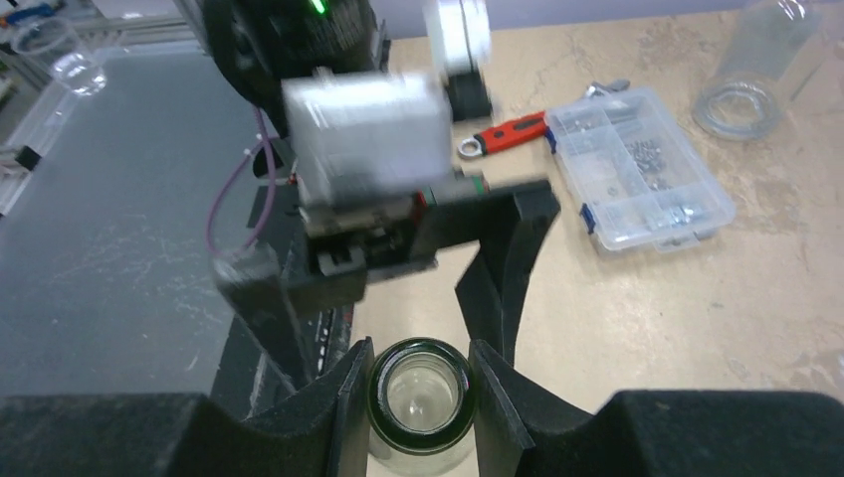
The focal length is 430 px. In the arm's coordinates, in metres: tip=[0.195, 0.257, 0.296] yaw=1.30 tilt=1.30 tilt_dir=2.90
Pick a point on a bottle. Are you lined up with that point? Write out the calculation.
Bottle: pixel (420, 399)
Spot straight below the gripper: (461, 450)
Offset right in the picture ≈ 0.002 m
Offset up in the picture ≈ -0.020 m (measured in the arm's xy plane; from this camera angle, the point appears above the landing spot)
Picture right, in the arm's axes = (cos(yaw), sin(yaw)) = (cos(1.30), sin(1.30)) = (0.267, 0.964)
Picture up, in the arm's axes = (-sin(yaw), cos(yaw)) = (-0.964, 0.267)
Move = offset right × picture right + offset up × picture up = 0.002 × (0.267, 0.964) + (-0.020) × (-0.964, 0.267) = (0.020, -0.003) m
Target = tip + move = (0.195, 0.257) + (0.020, -0.003) = (0.215, 0.254) m
Length of the move = √(0.020² + (-0.003)²) = 0.02022 m
Lined up (within 0.02 m)? 0.02022 ≥ 0.02, so no
